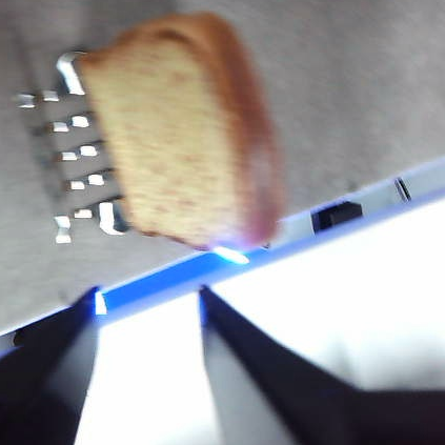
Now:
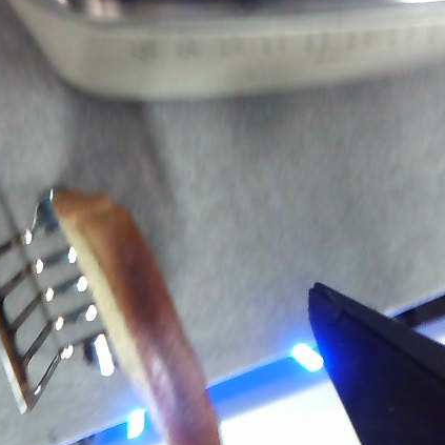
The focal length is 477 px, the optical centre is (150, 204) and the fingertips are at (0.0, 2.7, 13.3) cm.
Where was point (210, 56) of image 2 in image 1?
out of view
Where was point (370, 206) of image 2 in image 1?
[360, 92]
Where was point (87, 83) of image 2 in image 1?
out of view
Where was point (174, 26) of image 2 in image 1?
out of view
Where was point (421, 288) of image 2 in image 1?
[392, 168]
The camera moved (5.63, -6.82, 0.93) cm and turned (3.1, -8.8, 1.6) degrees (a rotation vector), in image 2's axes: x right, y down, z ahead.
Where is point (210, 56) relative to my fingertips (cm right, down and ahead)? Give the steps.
Same point in image 1: out of view, so can't triangulate
Depth by eye ≈ 15.5 cm
Right of the camera = (x - centre x) × depth / focal length = (210 - 150) × 15.5 / 477 = 1.9 cm
Down from the camera = (y - centre y) × depth / focal length = (56 - 204) × 15.5 / 477 = -4.8 cm
From the fingertips = (right, down, depth) - fingertips = (1.9, -4.8, 15.5) - (0.0, 2.7, 13.3) = (1.9, -7.5, 2.2) cm
Between the fingers? no
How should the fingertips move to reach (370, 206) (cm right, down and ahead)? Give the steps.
Same point in image 1: (360, 92)
Lens distortion: small
Without the rotation = (360, 92) rotated by (-3.1, 8.8, -1.6) degrees = (448, 103)
Disparity in y = 103 - 206 = -103 px
Pixels from centre = 103 - 204 = -101 px
Depth = (focal length × move down - pixels from centre × move ahead) / disparity = (477 × (-6.82) - (-101) × 0.93) / (-103) = (-3253.14 - (-93.93)) / (-103) = -3159.21 / (-103) = 30.7 cm
Right of the camera = (x - centre x) × depth / focal length = (370 - 150) × 30.7 / 477 = 14.2 cm
Down from the camera = (y - centre y) × depth / focal length = (206 - 204) × 30.7 / 477 = 0.1 cm
From the fingertips = (right, down, depth) - fingertips = (14.2, 0.1, 30.7) - (0.0, 2.7, 13.3) = (14.2, -2.6, 17.4) cm
Between the fingers? no
